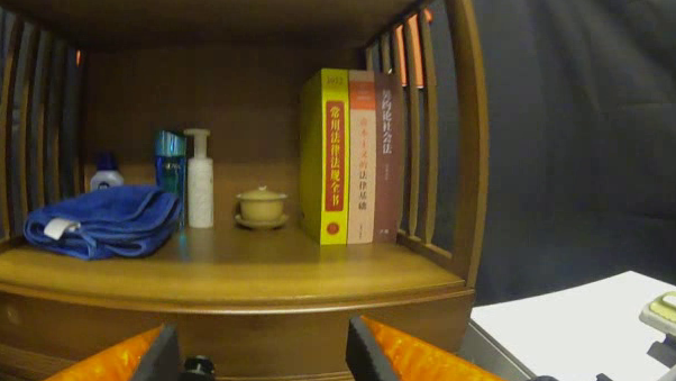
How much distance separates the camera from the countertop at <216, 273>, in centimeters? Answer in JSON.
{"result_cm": 38.1}
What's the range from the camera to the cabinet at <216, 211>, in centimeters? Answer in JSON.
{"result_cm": 66.8}
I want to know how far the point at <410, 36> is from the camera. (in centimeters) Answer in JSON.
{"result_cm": 52.7}
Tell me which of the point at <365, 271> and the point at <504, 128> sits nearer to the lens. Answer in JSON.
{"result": "point at <365, 271>"}
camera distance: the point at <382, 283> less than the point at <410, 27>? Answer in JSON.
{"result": true}
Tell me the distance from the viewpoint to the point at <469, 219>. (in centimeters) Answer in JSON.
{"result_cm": 37.7}
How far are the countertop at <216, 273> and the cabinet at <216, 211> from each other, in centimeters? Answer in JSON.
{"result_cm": 30.9}
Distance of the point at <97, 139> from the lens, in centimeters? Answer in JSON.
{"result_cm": 59.5}
